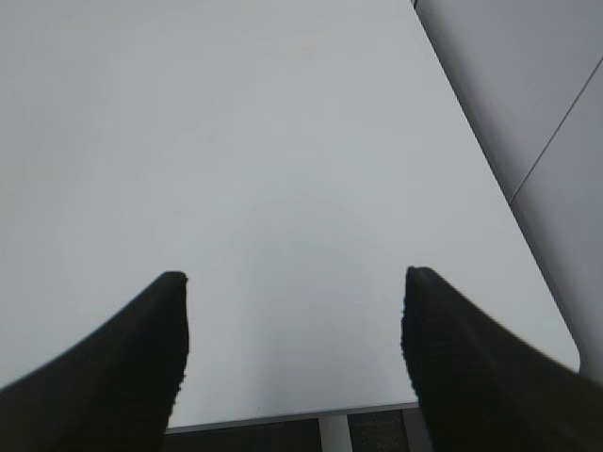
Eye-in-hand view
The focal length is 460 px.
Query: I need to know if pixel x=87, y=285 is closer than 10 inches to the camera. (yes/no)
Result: no
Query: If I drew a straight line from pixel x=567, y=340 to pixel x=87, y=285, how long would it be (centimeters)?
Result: 39.3
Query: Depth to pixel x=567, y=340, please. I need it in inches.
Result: 14.8
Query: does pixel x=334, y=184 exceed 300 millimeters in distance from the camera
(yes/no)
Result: yes
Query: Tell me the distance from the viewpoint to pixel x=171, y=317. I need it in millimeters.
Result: 101
